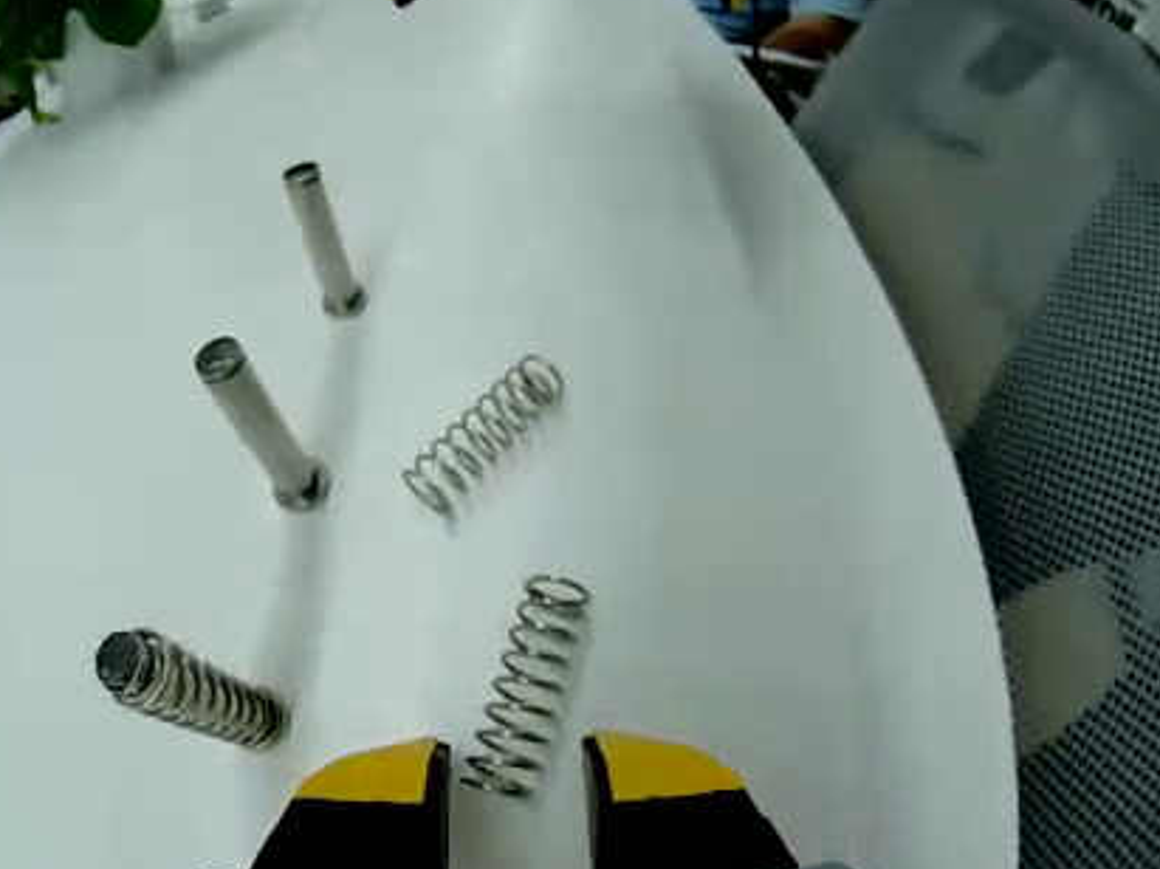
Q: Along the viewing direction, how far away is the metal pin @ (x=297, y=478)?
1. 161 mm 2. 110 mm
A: 1
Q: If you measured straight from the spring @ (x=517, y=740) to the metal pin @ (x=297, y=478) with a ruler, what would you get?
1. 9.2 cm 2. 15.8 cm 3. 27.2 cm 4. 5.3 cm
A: 1
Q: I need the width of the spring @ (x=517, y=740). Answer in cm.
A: 1.7 cm
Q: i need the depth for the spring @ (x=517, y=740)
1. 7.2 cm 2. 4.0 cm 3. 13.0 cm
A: 3
